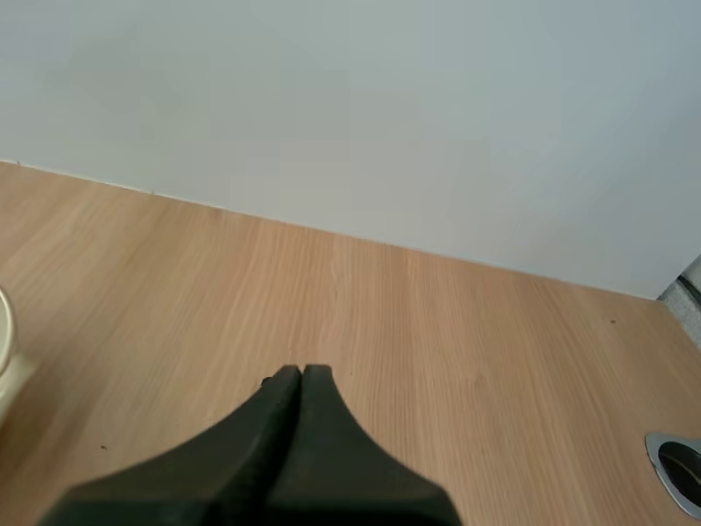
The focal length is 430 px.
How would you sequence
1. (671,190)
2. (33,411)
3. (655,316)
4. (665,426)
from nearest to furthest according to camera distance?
(33,411) < (665,426) < (671,190) < (655,316)

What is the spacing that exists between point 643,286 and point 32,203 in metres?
0.670

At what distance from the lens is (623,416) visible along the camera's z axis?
0.371m

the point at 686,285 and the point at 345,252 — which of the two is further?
the point at 686,285

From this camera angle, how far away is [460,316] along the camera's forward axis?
420 millimetres

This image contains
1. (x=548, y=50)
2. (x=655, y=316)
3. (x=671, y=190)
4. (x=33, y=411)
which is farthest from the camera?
(x=655, y=316)

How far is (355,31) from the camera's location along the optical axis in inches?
13.24

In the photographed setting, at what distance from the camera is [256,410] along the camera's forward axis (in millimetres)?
86

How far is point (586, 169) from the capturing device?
407 mm

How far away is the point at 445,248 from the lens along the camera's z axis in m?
0.481

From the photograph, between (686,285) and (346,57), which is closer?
(346,57)

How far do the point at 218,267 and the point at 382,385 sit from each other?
0.607 ft

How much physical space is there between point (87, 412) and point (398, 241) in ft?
1.075

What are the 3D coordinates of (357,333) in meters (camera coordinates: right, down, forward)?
(0.004, 0.058, 0.375)

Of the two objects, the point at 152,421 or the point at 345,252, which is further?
the point at 345,252

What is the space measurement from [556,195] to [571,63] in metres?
0.129

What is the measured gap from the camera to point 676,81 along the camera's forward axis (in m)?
0.353

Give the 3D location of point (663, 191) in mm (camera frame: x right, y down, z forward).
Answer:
(310, -76, 420)

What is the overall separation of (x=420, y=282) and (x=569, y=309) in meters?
0.172

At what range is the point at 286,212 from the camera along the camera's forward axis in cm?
46.0

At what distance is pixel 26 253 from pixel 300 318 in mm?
239

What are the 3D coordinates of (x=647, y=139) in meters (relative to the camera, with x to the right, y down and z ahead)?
(0.270, -0.117, 0.385)

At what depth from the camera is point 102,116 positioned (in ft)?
1.299
